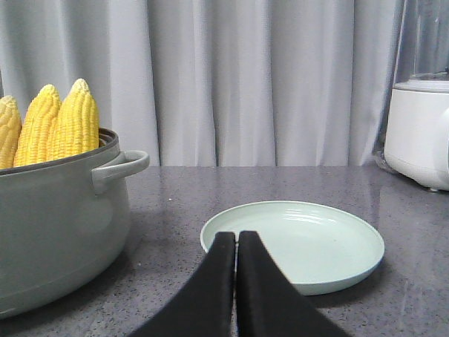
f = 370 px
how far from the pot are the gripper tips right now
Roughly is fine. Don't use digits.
twenty-four centimetres

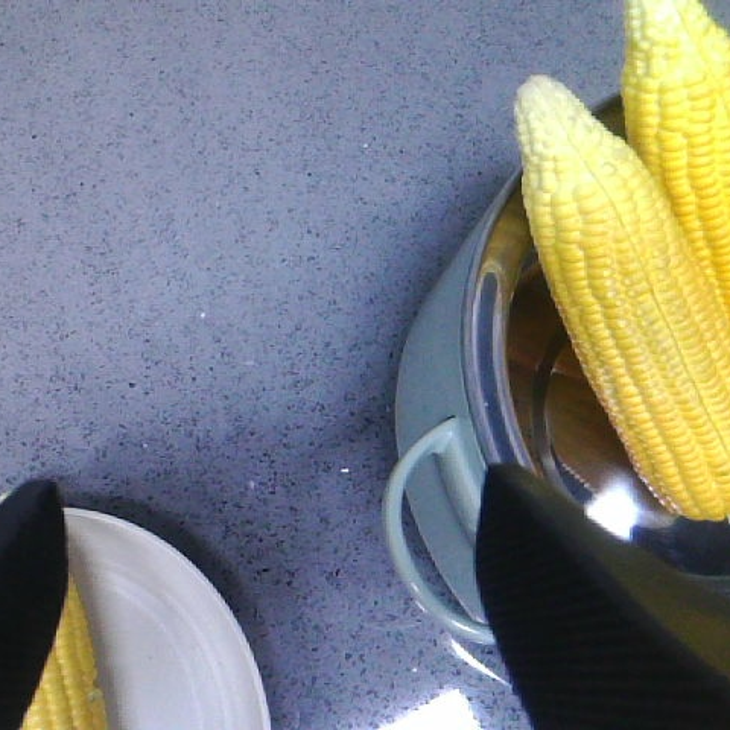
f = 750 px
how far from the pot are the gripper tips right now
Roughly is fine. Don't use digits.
fourteen centimetres

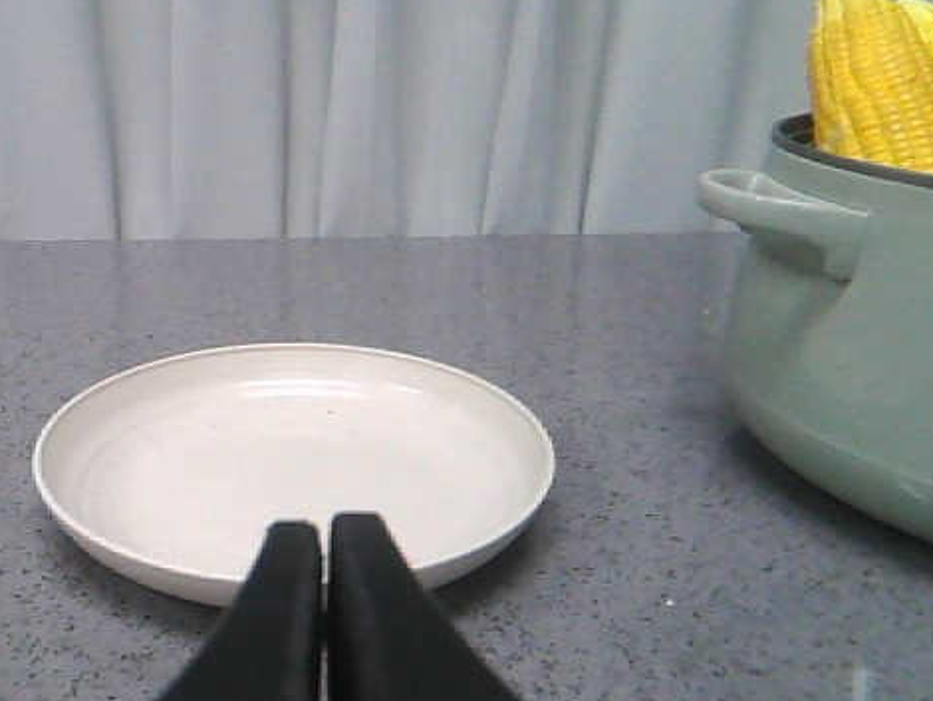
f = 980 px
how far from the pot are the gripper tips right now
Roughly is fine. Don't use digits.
twenty-nine centimetres

